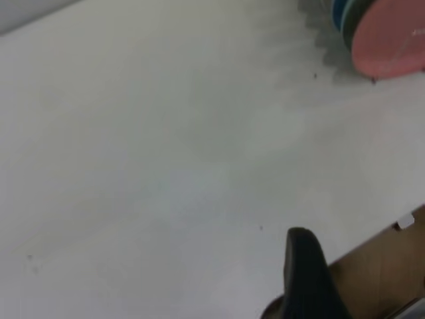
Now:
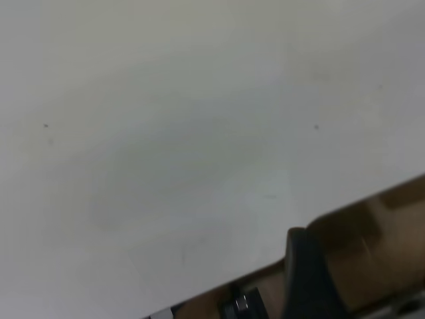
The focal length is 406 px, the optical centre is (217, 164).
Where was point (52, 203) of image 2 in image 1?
out of view
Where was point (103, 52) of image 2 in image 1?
[69, 184]
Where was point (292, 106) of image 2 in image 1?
[236, 209]
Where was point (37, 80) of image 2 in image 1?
[13, 217]
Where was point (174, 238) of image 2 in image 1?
out of view
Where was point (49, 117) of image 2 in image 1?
[28, 251]
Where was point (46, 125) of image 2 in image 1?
[26, 259]
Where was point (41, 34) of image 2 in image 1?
[12, 176]
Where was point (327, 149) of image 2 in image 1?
[269, 242]
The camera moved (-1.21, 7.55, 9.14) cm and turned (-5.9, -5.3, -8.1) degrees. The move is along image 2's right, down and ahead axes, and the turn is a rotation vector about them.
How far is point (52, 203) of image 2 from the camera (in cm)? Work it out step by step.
Match in image 1: out of view, so can't triangulate
Depth by eye ≈ 42.6 cm
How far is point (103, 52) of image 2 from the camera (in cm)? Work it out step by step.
Match in image 1: (69, 184)
Lens distortion: small
With the camera's turn undone = (69, 184) rotated by (5.9, 5.3, 8.1) degrees = (111, 124)
Shift in y = 124 − 52 = 72 px
Pixels from centre = 124 − 164 = -40 px
Depth = (focal length × move down − pixels from centre × move ahead) / shift = (406 × 7.55 − (-40) × 9.14) / 72 = (3065.3 − (-365.6)) / 72 = 3430.9 / 72 = 47.7 cm
